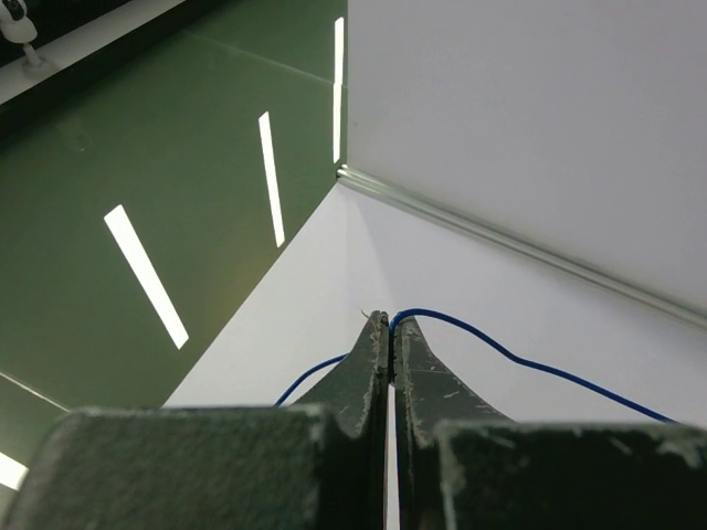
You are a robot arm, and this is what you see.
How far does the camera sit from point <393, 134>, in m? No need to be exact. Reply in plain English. In camera coordinates, point <393, 134> has a depth of 0.94 meters.
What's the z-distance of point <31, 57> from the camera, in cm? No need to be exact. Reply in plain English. In camera coordinates, point <31, 57> has a depth of 137 centimeters.
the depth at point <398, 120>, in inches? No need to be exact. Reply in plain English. From the viewpoint of this photo, point <398, 120> is 36 inches away.
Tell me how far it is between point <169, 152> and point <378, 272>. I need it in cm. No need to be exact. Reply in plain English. In the real scene, point <169, 152> and point <378, 272> are separated by 70 centimeters, point to point.
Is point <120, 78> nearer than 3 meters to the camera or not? Yes.
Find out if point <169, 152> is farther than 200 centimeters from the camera No.
